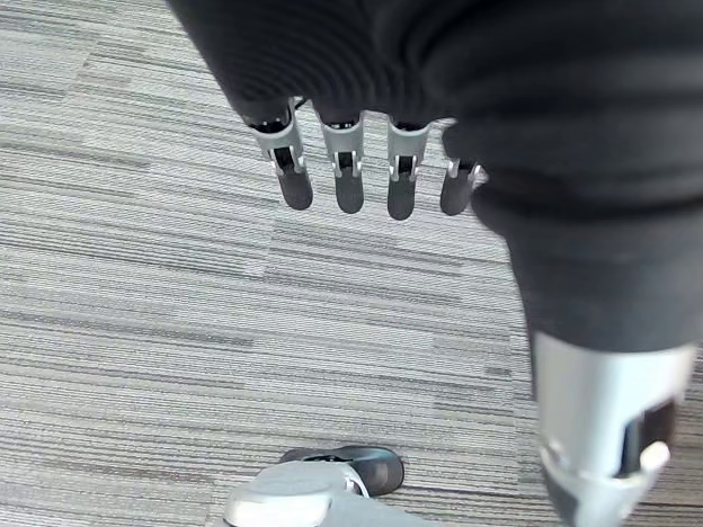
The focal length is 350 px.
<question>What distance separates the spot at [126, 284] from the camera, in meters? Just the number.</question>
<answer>0.516</answer>
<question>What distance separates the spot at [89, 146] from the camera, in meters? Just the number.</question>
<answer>0.585</answer>
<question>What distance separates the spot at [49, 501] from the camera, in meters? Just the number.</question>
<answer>0.427</answer>
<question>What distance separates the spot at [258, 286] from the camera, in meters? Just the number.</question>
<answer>0.529</answer>
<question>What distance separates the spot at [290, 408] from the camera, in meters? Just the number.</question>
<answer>0.478</answer>
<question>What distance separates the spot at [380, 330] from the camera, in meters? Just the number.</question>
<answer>0.525</answer>
